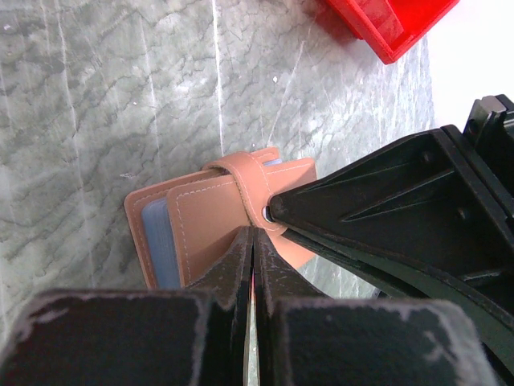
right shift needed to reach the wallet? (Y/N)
N
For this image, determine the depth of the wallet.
About 12.2 cm.
